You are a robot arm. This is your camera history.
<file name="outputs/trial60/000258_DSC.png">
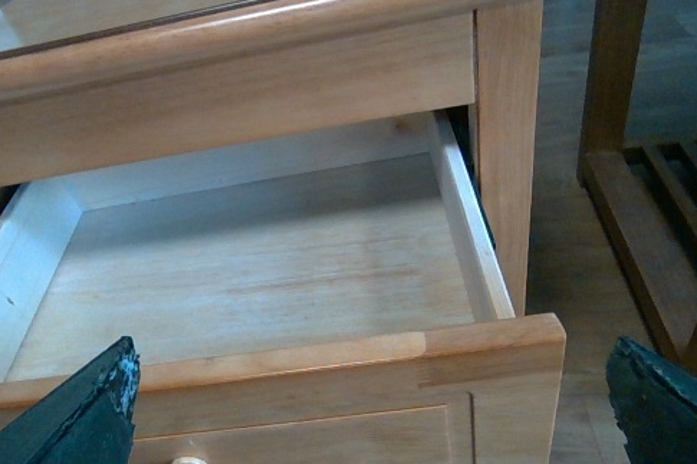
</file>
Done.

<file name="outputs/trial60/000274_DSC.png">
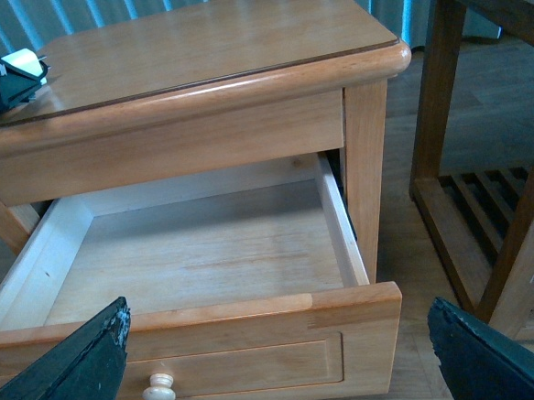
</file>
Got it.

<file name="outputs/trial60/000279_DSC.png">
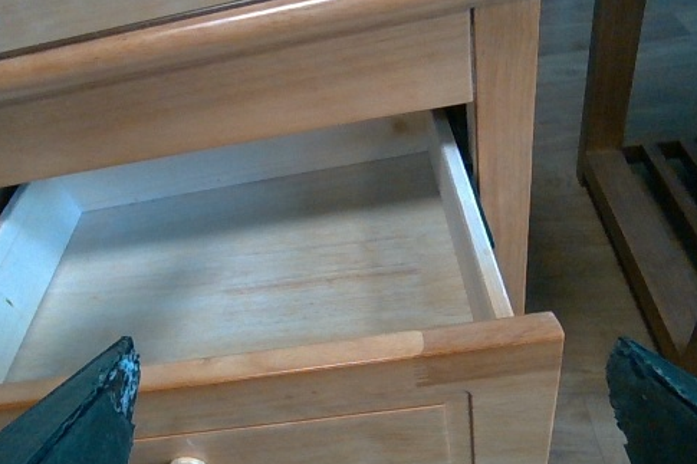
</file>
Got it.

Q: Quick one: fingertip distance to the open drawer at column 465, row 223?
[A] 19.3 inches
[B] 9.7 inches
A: [B]
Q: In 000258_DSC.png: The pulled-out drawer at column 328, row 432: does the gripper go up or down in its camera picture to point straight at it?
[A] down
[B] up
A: [A]
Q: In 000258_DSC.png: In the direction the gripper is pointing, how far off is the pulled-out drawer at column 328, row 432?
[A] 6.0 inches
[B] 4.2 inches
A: [B]
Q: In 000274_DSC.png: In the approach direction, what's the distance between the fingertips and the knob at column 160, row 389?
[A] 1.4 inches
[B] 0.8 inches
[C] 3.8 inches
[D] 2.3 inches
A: [C]
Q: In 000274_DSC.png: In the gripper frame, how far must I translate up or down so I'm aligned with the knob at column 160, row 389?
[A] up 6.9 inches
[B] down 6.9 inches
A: [B]
